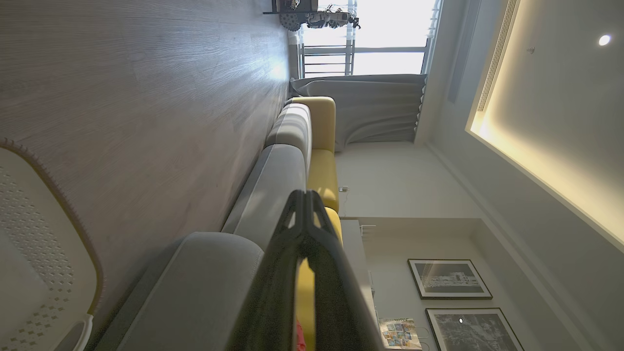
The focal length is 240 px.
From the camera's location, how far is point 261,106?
190.1 cm

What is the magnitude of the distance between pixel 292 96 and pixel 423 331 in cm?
314.9

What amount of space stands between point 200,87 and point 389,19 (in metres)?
3.609

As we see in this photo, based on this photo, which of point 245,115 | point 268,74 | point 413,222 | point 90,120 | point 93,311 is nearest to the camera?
point 93,311

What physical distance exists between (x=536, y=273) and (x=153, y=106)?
3079 mm

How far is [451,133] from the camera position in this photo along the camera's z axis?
3824 millimetres

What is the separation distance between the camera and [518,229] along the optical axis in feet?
8.083

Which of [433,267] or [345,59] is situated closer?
[433,267]

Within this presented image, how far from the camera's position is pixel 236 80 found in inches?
53.98

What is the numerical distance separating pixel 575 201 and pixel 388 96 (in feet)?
8.620

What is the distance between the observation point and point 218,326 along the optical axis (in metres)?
0.469

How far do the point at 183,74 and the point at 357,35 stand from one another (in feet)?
11.504

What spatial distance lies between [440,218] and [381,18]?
2.981m

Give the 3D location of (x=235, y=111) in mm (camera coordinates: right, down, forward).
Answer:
(-421, -320, 1352)

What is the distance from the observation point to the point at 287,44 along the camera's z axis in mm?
3354

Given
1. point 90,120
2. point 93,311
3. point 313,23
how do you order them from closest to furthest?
point 93,311 < point 90,120 < point 313,23

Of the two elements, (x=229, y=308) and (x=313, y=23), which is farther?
(x=313, y=23)

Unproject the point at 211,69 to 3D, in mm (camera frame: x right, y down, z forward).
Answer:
(-440, -441, 1062)

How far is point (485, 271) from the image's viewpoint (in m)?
2.338

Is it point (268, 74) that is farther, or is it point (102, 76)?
point (268, 74)

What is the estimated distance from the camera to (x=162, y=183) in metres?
0.728

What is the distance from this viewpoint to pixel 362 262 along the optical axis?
1981 mm

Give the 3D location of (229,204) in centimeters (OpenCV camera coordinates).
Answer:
(-42.5, 19.2, 125.6)
